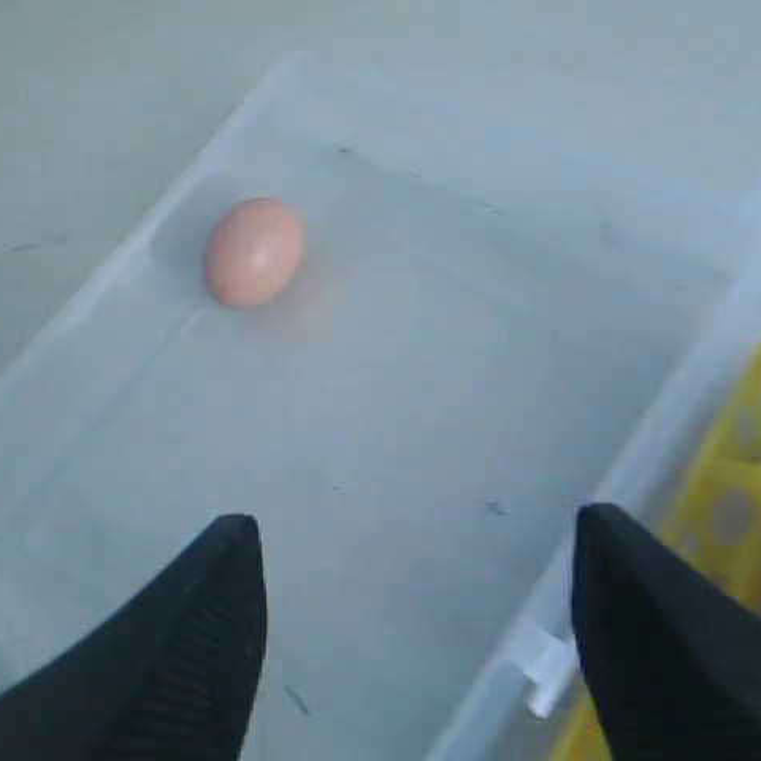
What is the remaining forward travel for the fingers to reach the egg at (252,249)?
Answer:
24.1 centimeters.
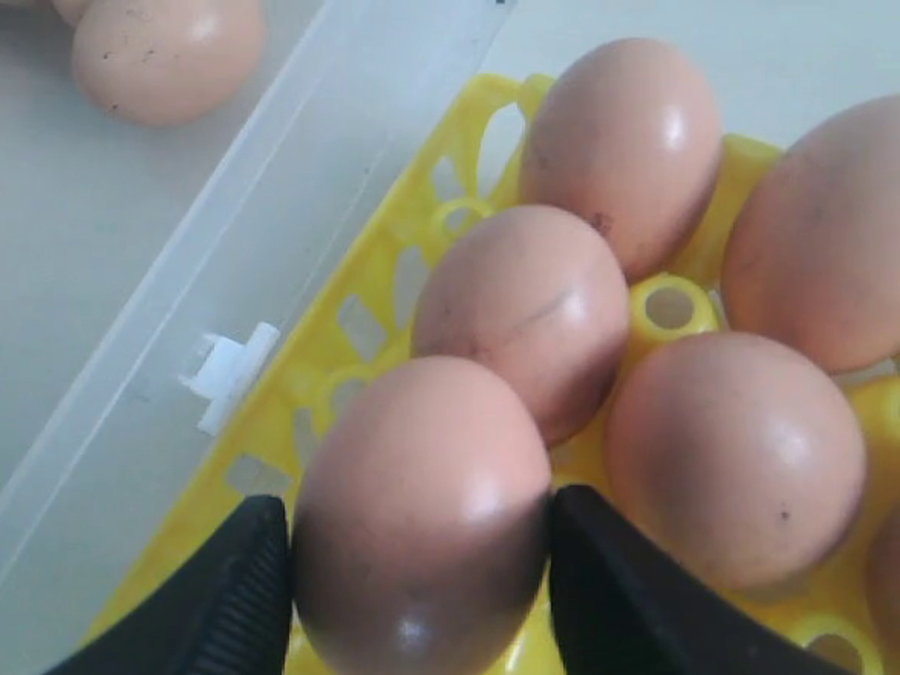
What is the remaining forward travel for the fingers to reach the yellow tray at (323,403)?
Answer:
4.4 centimeters.
